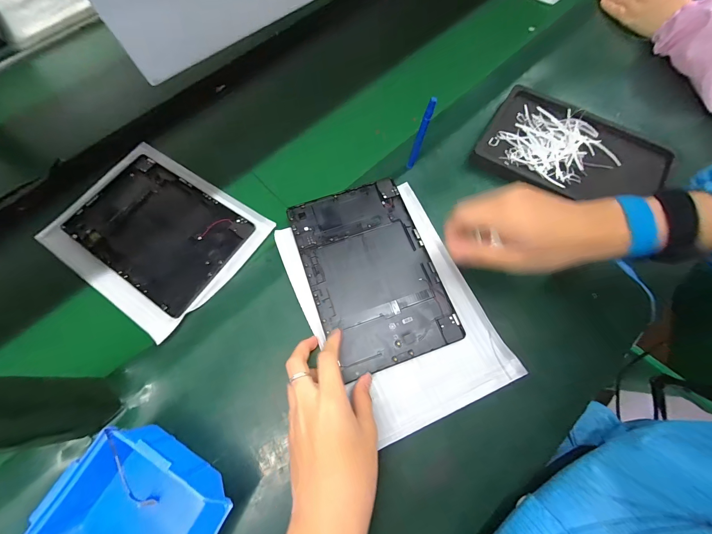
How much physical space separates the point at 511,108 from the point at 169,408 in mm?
605

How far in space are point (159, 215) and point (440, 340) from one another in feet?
1.378

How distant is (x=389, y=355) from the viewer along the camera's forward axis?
0.348 m

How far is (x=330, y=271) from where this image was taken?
0.384 m

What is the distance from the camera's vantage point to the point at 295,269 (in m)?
0.379

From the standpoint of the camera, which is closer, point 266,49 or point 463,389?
point 463,389

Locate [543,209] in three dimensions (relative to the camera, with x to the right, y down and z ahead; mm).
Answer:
(183, -56, 293)

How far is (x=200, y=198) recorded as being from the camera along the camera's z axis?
0.434m

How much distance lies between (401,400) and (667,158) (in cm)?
46.7

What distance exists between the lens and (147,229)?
1.390 ft

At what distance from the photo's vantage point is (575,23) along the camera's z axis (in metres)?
0.586

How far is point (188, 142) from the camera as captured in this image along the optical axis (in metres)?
0.534

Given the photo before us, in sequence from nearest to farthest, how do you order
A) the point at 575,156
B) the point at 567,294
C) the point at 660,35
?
the point at 567,294, the point at 575,156, the point at 660,35

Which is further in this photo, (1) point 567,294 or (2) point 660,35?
(2) point 660,35

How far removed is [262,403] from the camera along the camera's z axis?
1.138 ft

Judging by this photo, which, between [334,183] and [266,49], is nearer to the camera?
[334,183]

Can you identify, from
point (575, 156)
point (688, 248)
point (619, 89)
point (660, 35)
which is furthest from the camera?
point (619, 89)

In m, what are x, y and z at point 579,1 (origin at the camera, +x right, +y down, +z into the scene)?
(0.419, -0.497, 0.563)

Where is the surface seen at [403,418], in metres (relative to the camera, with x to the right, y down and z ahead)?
(0.051, 0.161, 0.320)

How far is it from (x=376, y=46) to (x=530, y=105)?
14.15 inches

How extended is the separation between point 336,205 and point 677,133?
1.806 ft

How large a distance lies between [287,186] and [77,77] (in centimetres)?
46.5

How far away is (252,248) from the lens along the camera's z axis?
400mm
